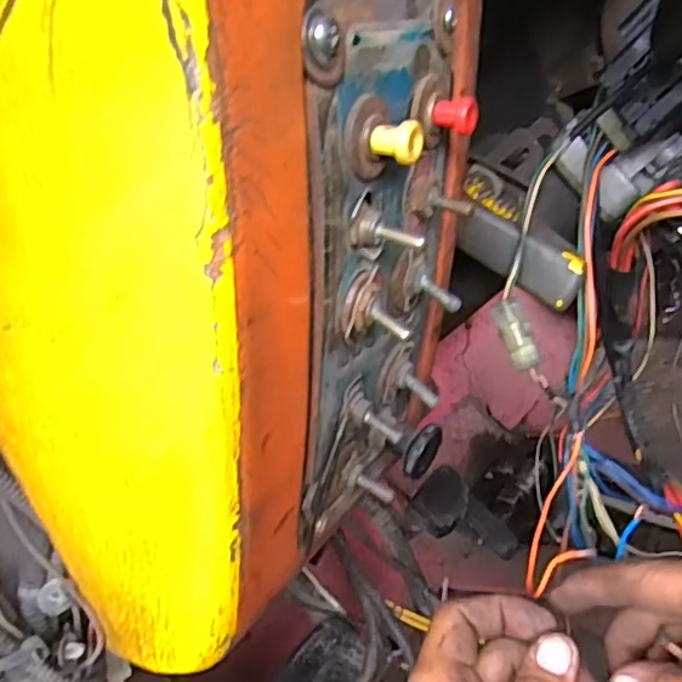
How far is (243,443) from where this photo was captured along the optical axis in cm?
21.7

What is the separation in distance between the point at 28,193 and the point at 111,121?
0.141 ft

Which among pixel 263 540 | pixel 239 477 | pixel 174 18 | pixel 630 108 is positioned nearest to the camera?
pixel 174 18

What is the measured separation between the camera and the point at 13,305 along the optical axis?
23.8 cm

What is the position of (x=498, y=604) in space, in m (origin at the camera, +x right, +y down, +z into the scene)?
(0.069, 0.117, 0.294)

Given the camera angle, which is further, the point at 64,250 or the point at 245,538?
the point at 245,538

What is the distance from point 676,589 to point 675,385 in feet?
3.847

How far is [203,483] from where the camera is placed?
0.740 ft

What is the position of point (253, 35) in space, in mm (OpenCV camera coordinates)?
(-20, -73, 174)

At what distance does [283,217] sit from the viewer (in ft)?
0.665

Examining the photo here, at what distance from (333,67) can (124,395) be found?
0.119m

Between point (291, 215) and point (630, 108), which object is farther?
point (630, 108)

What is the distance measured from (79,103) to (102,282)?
0.049 metres

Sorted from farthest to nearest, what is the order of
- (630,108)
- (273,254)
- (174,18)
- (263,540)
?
(630,108)
(263,540)
(273,254)
(174,18)

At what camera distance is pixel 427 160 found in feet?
0.881

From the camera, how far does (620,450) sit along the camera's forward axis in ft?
3.739

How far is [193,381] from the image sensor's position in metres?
0.207

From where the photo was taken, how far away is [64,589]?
0.313m

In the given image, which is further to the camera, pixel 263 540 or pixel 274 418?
pixel 263 540

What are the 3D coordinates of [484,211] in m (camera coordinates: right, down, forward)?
(0.074, -0.066, 0.352)

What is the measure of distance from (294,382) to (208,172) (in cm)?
8.4

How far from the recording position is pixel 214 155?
0.567 feet

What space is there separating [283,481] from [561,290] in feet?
0.560
